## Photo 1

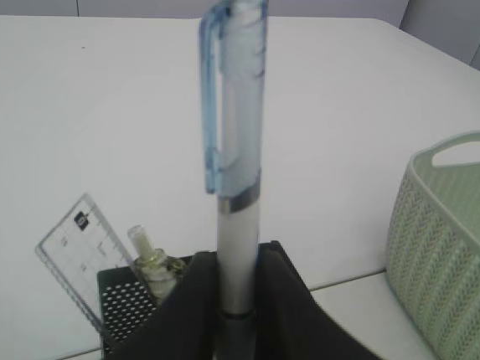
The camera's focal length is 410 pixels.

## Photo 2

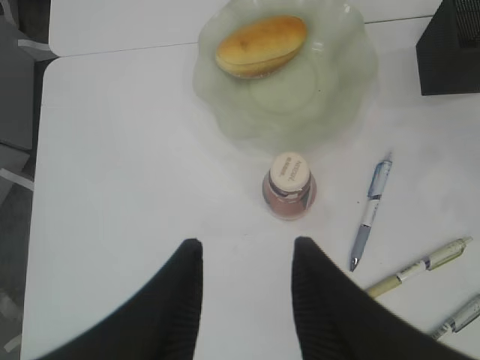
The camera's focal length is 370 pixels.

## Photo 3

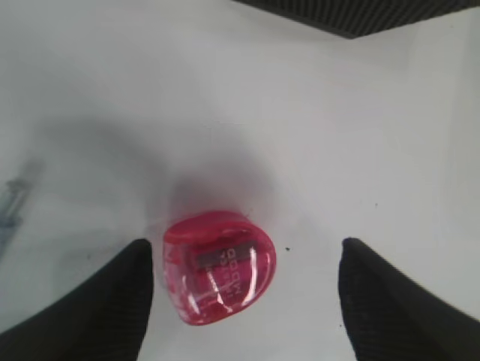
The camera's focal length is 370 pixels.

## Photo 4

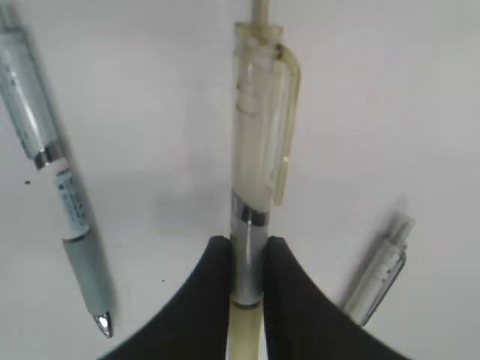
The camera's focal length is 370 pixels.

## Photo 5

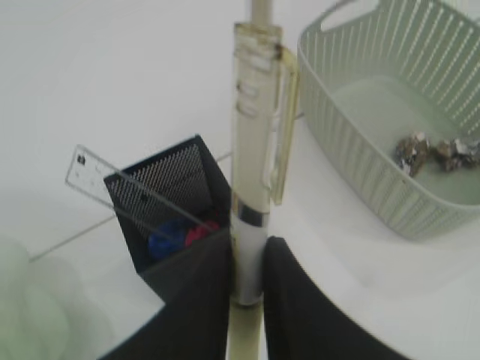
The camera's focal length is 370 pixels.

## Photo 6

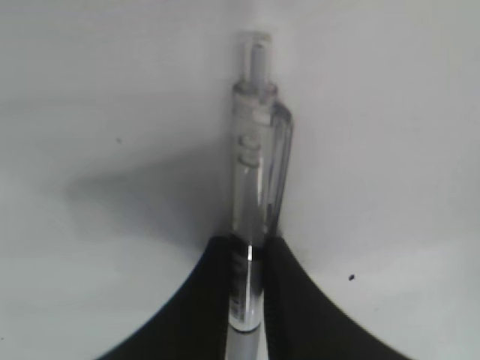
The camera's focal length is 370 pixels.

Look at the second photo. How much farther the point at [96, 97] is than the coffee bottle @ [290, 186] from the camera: 225 mm.
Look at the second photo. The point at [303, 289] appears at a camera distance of 101 mm.
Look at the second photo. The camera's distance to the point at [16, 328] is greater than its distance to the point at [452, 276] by 794 mm.
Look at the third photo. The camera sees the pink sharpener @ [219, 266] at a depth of 132 mm.
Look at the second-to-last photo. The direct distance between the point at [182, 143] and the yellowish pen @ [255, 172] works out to 162 mm.
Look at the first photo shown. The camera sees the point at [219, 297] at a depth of 110 mm.
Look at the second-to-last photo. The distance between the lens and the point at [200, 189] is 301 mm.
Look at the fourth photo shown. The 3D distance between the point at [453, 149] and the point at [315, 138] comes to 60 mm.
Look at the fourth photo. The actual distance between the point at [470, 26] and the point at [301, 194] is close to 92 mm.
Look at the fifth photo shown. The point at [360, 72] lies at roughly 407 mm from the camera.
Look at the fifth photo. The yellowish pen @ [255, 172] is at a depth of 98 mm.
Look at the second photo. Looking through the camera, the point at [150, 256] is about 462 mm away.
